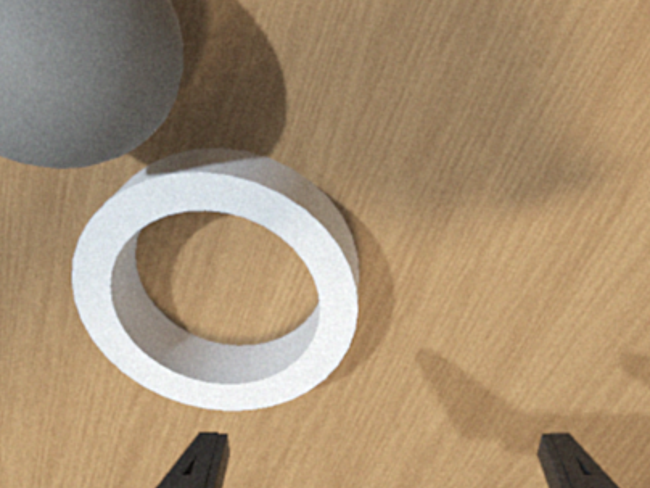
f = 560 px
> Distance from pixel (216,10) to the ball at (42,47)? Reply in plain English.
Between the ball at (42,47) and pixel (216,10), the distance is 2.7 inches.
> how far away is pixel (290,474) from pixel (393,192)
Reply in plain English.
The distance from pixel (393,192) to pixel (290,474) is 6.3 inches.
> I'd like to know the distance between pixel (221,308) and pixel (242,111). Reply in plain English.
The actual distance between pixel (221,308) and pixel (242,111) is close to 3.3 inches.
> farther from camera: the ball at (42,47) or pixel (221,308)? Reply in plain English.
Of the pair the ball at (42,47) and pixel (221,308), the one farther out is pixel (221,308).
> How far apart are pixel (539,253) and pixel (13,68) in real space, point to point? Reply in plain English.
Measured in 3D, the distance from pixel (539,253) to pixel (13,68) is 7.1 inches.
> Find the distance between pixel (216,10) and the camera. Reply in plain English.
The distance between the camera and pixel (216,10) comes out to 7.2 inches.
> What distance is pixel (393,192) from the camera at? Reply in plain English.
Pixel (393,192) sits 8.1 inches from the camera.
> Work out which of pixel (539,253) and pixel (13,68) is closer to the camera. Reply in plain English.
Of pixel (539,253) and pixel (13,68), the one in front from the camera's view is pixel (13,68).
